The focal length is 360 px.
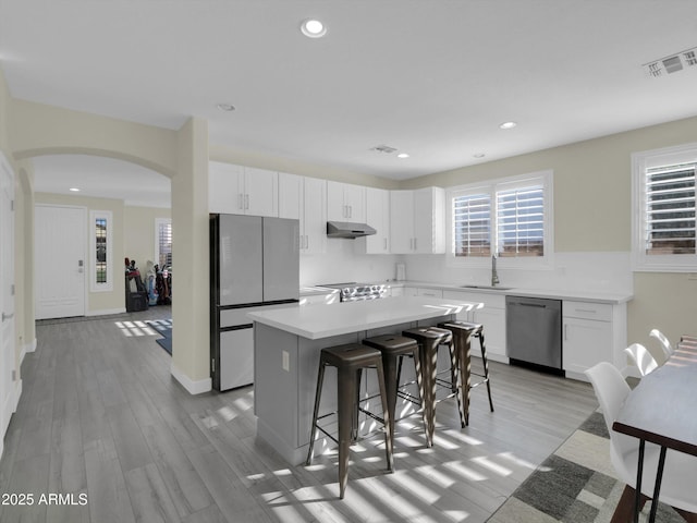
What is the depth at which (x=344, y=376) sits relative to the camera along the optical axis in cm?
214

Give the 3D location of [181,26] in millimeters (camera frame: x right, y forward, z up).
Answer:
(-981, 2129, 1377)

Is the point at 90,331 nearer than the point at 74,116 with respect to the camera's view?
No

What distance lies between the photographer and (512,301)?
4316 mm

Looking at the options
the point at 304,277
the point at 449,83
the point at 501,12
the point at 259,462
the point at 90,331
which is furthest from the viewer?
the point at 90,331

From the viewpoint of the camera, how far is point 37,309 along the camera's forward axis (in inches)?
285

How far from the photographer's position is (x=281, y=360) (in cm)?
250

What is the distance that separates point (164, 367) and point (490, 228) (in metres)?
4.65

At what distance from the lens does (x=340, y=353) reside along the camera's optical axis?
2.23m

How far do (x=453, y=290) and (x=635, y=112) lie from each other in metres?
2.62

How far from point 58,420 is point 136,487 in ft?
4.70

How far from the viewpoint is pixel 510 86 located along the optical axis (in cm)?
288

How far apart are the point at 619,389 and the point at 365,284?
3895 millimetres

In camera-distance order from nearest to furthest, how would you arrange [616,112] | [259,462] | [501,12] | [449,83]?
1. [501,12]
2. [259,462]
3. [449,83]
4. [616,112]

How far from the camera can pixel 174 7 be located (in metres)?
1.96

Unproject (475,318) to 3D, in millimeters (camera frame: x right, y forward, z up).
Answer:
(1653, 4727, -745)

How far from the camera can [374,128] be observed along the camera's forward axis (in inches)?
150

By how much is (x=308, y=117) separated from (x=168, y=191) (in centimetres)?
487

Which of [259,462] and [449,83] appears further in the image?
[449,83]

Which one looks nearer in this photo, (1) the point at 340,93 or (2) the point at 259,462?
(2) the point at 259,462

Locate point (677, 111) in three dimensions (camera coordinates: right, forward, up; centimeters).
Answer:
(307, 338, 140)

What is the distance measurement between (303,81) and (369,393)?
246 centimetres

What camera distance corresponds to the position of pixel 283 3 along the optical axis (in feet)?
6.35
